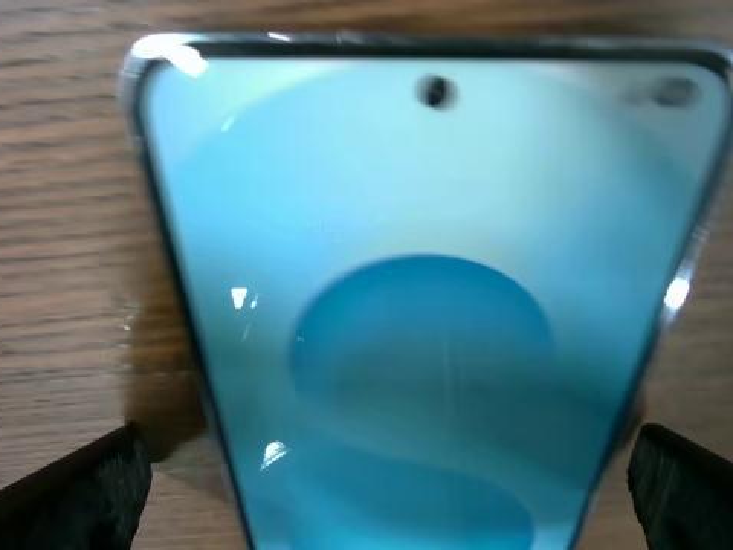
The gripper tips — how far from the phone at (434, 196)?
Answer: 5.4cm
